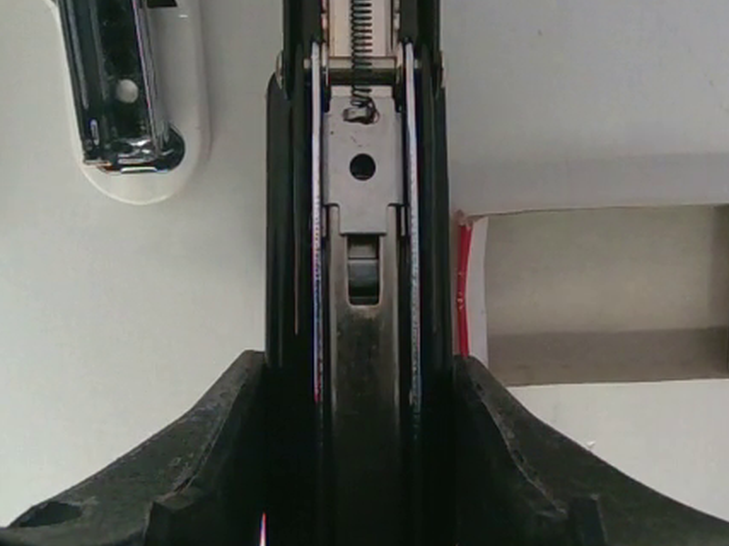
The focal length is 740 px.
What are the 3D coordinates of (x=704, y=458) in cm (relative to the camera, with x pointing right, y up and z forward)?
(8.0, -4.3, 17.0)

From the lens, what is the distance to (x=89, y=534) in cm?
6.0

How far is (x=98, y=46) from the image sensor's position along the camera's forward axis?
139 mm

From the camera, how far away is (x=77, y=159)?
0.147m

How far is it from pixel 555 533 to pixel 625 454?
11.7 cm

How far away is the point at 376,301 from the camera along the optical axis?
119 mm

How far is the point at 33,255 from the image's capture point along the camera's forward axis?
0.163 meters

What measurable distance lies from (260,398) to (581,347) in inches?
3.14

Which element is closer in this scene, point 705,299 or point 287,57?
point 287,57

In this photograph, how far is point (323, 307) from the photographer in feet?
0.386

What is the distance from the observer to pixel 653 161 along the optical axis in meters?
0.154

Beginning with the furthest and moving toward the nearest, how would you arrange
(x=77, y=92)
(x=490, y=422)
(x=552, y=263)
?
(x=552, y=263)
(x=77, y=92)
(x=490, y=422)

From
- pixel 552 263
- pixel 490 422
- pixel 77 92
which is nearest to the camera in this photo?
pixel 490 422

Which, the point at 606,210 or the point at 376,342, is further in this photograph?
the point at 606,210

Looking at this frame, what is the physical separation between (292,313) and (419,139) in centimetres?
3.5

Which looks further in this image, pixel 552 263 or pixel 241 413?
pixel 552 263

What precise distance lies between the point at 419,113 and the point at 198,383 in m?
0.086

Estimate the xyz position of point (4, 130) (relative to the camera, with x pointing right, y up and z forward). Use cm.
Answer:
(-7.7, 3.0, 15.7)

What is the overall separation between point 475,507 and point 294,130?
6.5 cm

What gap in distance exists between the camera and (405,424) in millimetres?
117

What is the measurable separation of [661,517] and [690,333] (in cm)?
10.4

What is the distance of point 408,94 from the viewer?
0.120 metres

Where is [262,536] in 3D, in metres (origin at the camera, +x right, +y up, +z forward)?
(-0.016, -0.040, 0.111)
